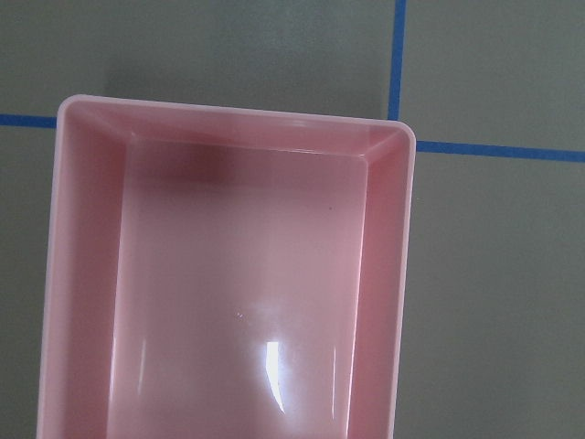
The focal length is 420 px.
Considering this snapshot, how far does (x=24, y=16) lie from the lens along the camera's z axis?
382 mm

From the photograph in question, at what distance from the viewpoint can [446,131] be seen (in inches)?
15.64

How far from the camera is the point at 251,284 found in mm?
389

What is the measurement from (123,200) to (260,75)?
0.557 feet

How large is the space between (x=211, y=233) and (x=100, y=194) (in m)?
0.099

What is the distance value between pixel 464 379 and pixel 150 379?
0.294 metres

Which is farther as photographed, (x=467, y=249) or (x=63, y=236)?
(x=467, y=249)

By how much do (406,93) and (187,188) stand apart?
22.1 centimetres

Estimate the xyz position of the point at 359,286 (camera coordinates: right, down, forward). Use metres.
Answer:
(0.061, 0.064, 0.392)

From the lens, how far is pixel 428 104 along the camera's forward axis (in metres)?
0.396

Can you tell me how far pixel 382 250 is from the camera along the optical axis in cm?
33.7

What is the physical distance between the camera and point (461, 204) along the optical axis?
39.8cm

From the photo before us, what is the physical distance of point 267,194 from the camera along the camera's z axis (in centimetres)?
38.9

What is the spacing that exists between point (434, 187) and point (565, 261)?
0.145 metres

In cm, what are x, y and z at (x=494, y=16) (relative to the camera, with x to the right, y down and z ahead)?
(19.0, -19.1, 39.7)

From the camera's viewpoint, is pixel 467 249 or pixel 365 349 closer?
pixel 365 349

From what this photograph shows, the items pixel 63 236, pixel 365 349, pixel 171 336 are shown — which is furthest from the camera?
pixel 171 336

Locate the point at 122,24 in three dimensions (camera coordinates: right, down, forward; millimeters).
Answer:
(-157, -177, 385)

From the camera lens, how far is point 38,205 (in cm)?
38.4

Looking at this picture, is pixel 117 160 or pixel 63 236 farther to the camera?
pixel 117 160

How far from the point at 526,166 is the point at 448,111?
9.1 centimetres

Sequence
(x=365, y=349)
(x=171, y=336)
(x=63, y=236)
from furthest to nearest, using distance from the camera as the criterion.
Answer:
(x=171, y=336) > (x=365, y=349) > (x=63, y=236)

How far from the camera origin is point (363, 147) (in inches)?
14.12
